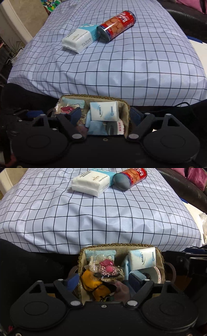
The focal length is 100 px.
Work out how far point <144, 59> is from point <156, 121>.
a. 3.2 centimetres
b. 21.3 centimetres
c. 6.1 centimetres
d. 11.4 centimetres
b.
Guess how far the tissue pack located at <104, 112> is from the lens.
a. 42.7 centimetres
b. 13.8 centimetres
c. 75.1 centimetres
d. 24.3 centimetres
d.
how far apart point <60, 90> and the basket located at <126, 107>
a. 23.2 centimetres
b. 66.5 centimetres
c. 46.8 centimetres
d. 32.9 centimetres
a.
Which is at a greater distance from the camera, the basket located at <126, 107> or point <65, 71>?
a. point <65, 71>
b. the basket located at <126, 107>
a.
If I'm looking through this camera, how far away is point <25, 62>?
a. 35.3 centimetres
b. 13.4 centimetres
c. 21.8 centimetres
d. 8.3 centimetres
a.
